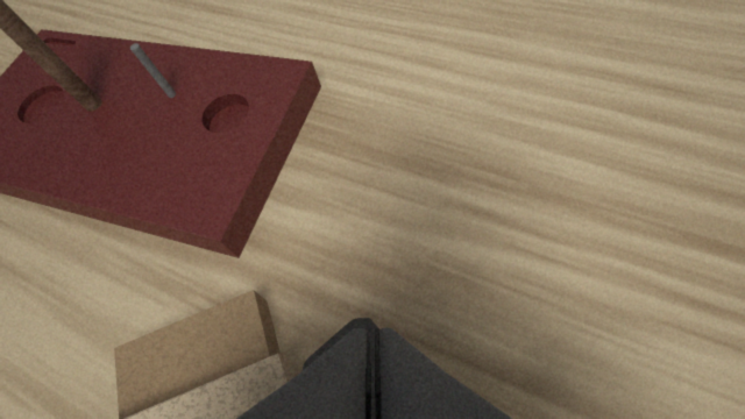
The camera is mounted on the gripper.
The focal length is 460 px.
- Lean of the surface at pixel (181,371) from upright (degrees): 90°
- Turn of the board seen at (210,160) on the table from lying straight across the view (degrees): 18°
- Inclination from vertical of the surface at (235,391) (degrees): 76°
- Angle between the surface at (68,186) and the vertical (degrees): 90°
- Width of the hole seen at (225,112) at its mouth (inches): 0.9 inches
